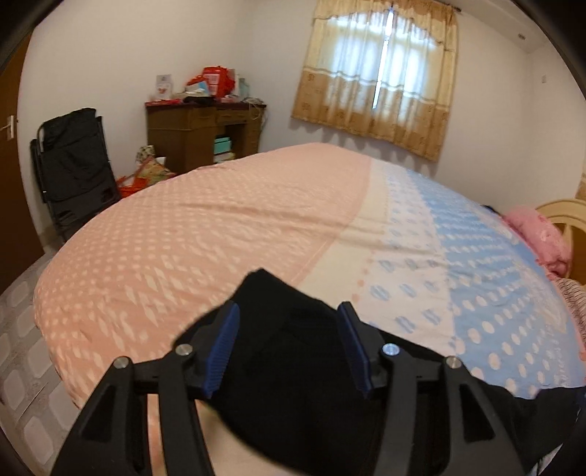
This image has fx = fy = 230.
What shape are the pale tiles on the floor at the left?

hexagonal

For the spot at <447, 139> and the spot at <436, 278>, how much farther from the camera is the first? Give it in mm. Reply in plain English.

The spot at <447, 139> is farther from the camera than the spot at <436, 278> by 1274 millimeters.

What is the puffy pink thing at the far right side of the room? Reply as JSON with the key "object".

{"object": "pillow"}

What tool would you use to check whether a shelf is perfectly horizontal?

a spirit level

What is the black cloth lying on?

the bed

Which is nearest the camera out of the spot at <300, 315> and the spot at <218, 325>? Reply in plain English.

Measured from the camera, the closer of the spot at <300, 315> and the spot at <218, 325> is the spot at <218, 325>.

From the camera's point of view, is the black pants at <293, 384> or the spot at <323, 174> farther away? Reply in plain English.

Comparing the black pants at <293, 384> and the spot at <323, 174>, the more distant object is the spot at <323, 174>.

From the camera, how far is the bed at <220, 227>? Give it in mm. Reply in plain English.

The bed at <220, 227> sits 316 millimeters from the camera.

